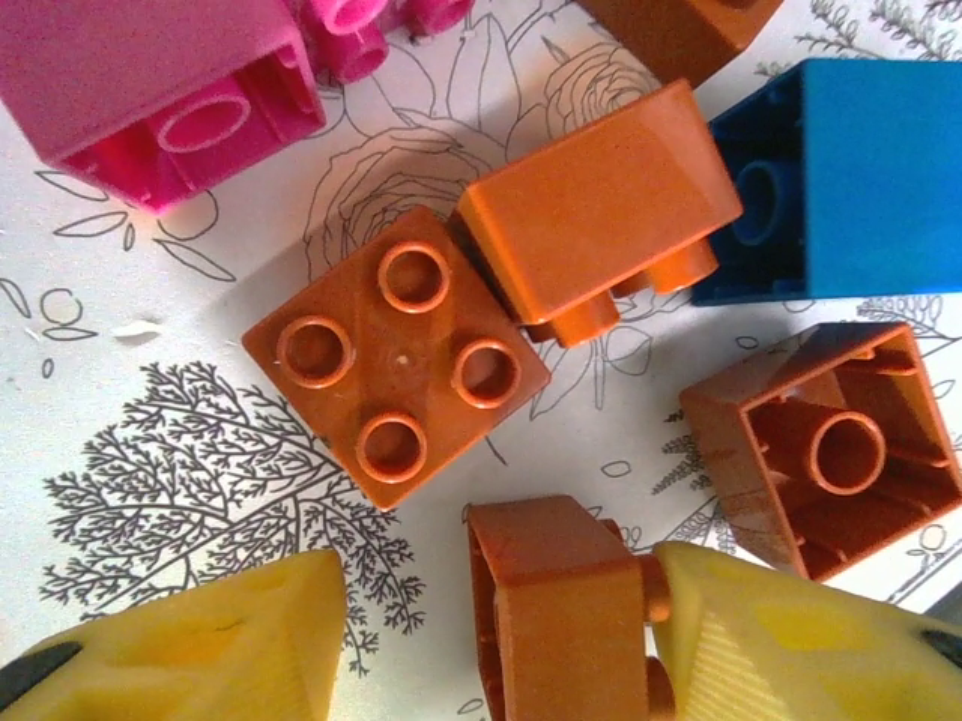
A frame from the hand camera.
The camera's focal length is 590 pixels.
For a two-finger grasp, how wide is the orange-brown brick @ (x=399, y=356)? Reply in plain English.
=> The orange-brown brick @ (x=399, y=356) has a width of 1.2 inches.
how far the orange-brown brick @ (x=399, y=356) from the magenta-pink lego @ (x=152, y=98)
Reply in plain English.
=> The magenta-pink lego @ (x=152, y=98) lies at a distance from the orange-brown brick @ (x=399, y=356) of about 1.6 inches.
